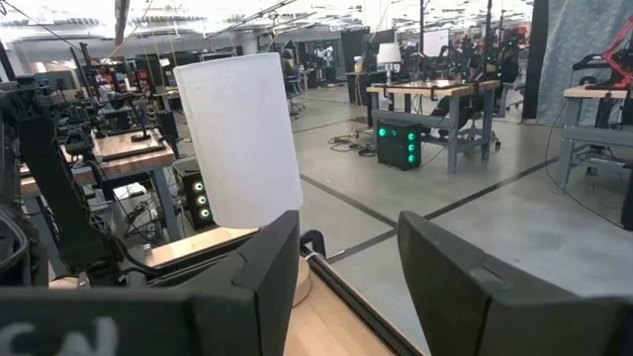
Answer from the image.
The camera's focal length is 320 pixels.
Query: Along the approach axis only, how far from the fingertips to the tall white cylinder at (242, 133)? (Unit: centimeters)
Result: Approximately 36.8 cm
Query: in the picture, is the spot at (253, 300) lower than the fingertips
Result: Yes
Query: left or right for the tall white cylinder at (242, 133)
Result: Left
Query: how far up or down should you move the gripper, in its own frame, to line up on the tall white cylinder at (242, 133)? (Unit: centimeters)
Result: 5.1 cm down
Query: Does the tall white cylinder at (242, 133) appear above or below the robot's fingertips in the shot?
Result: Above
